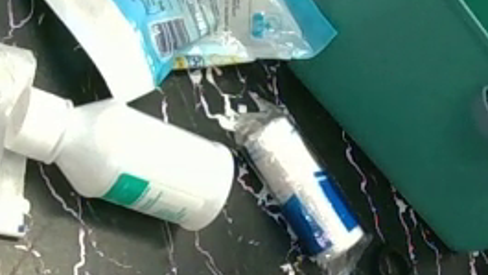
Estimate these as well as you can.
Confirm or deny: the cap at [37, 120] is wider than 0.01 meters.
Yes.
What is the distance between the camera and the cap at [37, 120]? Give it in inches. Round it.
12 inches.
